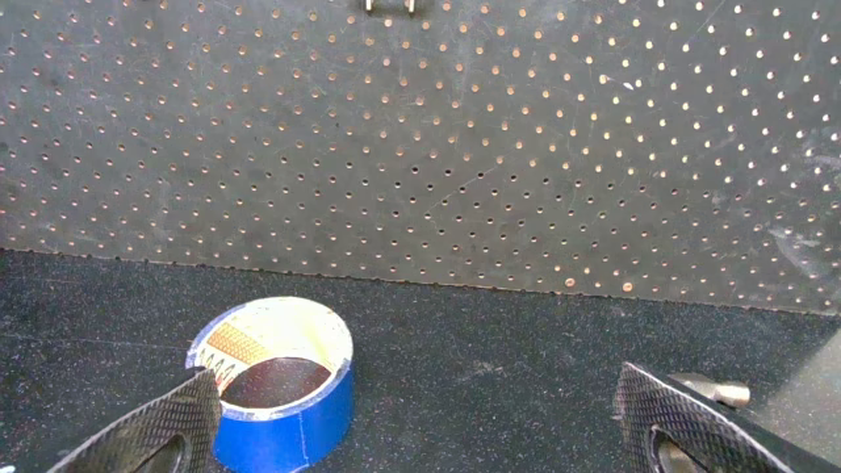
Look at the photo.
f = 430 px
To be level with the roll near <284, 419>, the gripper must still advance 6.8 cm.
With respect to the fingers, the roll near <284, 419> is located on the left.
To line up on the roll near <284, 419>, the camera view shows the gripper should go down.
